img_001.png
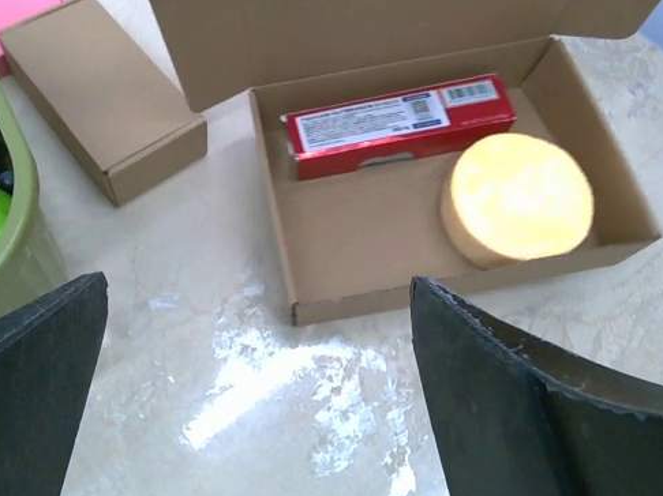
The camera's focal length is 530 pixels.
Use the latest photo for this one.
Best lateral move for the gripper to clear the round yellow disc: left.
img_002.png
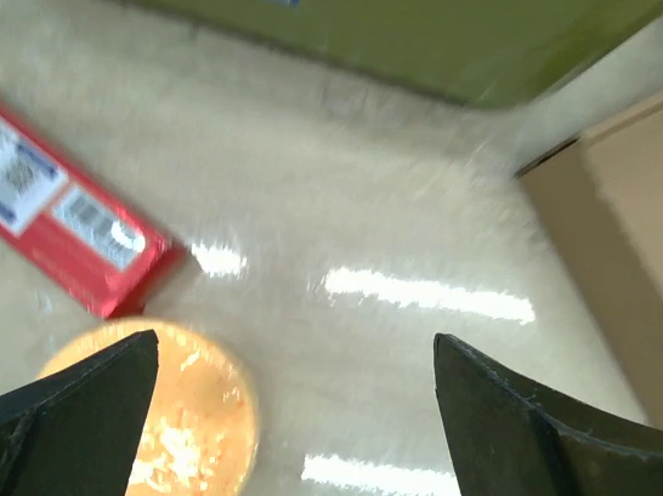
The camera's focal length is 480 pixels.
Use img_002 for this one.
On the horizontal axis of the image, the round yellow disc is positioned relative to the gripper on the left.
